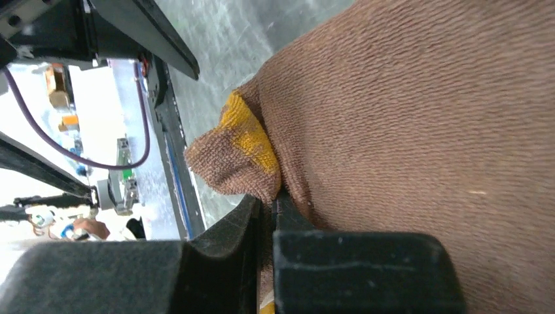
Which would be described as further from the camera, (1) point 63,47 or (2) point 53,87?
(2) point 53,87

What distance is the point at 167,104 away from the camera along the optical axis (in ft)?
1.21

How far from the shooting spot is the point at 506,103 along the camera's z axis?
7.1 cm

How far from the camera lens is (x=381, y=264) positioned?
0.03 metres

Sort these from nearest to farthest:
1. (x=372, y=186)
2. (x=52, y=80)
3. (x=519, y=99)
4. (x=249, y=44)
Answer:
(x=519, y=99)
(x=372, y=186)
(x=249, y=44)
(x=52, y=80)

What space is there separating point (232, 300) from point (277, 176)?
7.1 centimetres

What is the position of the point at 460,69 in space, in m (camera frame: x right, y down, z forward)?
(0.048, -0.024, 0.077)

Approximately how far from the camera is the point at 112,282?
0.100ft

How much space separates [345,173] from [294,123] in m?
0.03

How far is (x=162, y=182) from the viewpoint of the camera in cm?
45.3

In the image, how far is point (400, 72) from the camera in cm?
8.6

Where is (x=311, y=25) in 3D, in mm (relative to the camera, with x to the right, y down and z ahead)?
(14, -62, 135)

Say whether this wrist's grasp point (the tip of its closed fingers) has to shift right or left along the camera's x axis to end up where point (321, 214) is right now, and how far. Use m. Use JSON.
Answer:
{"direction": "right", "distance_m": 0.022}

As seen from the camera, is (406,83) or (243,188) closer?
(406,83)

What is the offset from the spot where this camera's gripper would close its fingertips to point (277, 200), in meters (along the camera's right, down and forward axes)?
(0.004, 0.000, -0.033)

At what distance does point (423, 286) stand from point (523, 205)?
0.06 m

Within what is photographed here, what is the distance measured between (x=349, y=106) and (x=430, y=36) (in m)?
0.03

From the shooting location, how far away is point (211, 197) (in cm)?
28.6

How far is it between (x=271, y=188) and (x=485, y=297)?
0.261ft

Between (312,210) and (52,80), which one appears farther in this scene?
(52,80)

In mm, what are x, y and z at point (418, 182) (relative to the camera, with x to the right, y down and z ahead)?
(43, 9, 89)

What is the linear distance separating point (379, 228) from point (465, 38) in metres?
0.07

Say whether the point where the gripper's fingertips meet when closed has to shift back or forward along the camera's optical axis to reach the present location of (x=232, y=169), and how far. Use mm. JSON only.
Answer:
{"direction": "back", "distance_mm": 29}

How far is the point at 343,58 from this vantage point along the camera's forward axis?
0.10 meters

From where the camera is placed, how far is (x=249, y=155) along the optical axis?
12.1cm

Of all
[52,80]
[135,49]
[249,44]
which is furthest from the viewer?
[52,80]

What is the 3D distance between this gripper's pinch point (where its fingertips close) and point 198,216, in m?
0.21
